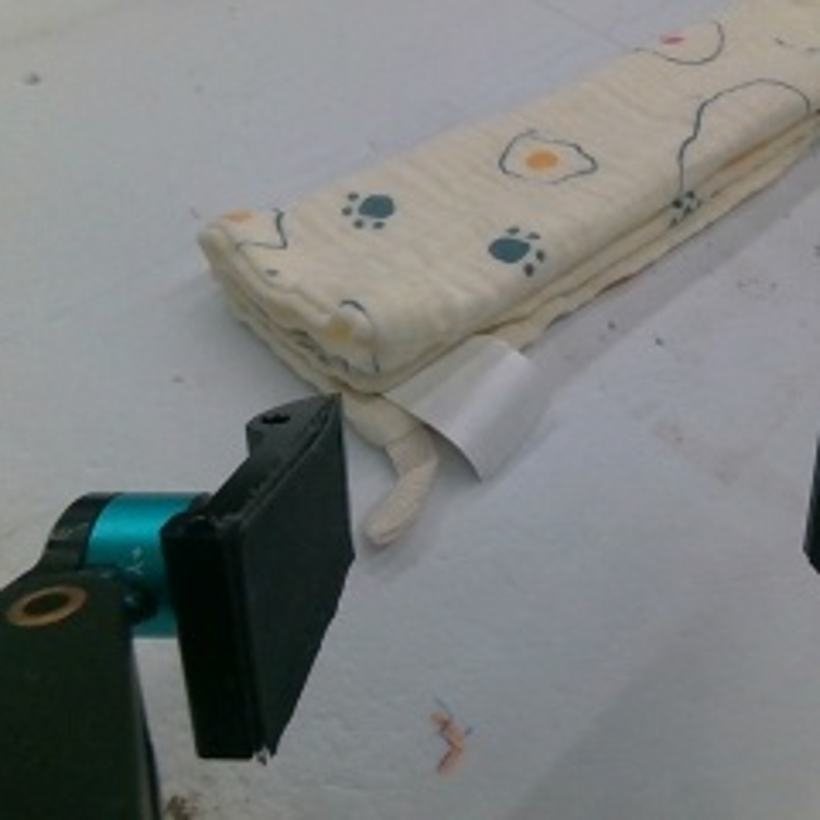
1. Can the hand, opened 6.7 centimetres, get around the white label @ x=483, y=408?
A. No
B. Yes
B. Yes
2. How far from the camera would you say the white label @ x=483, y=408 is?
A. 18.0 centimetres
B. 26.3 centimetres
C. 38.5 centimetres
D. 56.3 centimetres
A. 18.0 centimetres
